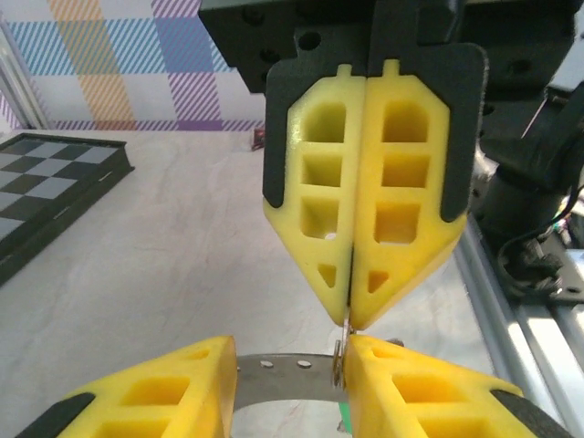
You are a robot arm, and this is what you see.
Prompt: Point (238, 189) or point (287, 363), farther from camera?
Response: It would be point (238, 189).

Prompt: Point (299, 136) or point (245, 321), farther from camera?
Response: It would be point (245, 321).

Prompt: Point (303, 346) or point (511, 124), farther from camera?
Response: It would be point (303, 346).

Prompt: Say how far point (238, 189) is from point (511, 124).
Response: Estimated: 36.9 cm.

Prompt: How far is point (299, 136) away from point (245, 197)?
Response: Approximately 36.3 cm.

Prompt: Work out how far point (245, 197) is from the camera's viewpoint.
Response: Its depth is about 45.0 cm.

